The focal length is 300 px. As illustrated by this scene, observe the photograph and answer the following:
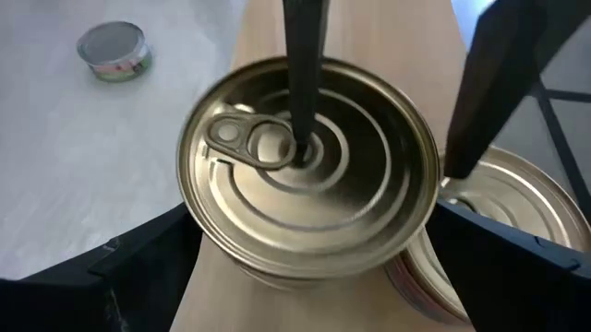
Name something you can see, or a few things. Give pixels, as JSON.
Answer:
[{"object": "gold-topped pull-ring can", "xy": [305, 166]}]

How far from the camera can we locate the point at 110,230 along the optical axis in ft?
1.061

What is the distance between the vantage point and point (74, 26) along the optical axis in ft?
1.567

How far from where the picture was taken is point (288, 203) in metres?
0.105

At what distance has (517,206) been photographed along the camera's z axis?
6.32 inches

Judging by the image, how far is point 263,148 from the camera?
0.114 m

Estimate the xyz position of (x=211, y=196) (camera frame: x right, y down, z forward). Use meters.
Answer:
(-0.027, 0.010, 0.099)

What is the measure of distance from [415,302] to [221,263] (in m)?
0.108

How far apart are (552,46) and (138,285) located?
0.451ft

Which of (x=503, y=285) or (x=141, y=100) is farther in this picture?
(x=141, y=100)

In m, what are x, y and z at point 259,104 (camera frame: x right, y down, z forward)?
(-0.013, -0.024, 0.119)

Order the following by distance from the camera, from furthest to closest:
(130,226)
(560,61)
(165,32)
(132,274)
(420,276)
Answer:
(560,61), (165,32), (130,226), (420,276), (132,274)

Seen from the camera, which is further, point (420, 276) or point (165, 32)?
point (165, 32)

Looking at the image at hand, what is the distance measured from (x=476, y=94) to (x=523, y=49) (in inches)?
0.72

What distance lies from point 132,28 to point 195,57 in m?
0.093

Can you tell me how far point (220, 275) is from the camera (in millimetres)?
168

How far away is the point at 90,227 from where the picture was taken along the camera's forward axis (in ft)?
1.063

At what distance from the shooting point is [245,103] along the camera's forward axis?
0.118 m
